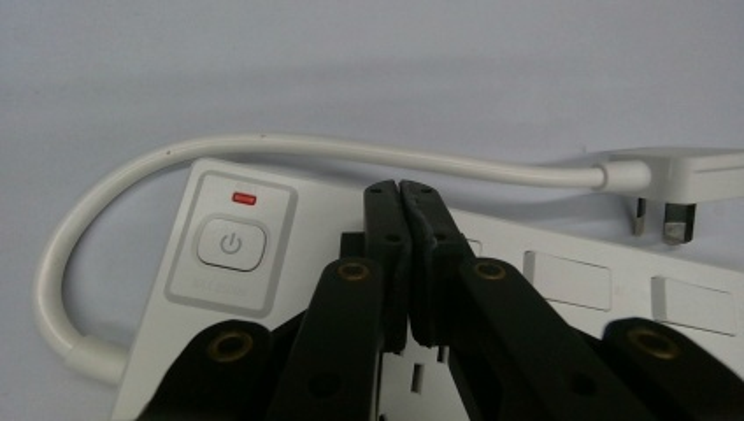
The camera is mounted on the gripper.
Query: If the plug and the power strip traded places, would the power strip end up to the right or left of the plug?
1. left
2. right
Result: 2
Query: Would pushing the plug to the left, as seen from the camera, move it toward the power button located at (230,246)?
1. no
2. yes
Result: 2
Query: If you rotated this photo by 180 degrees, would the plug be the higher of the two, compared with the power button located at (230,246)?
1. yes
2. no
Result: 2
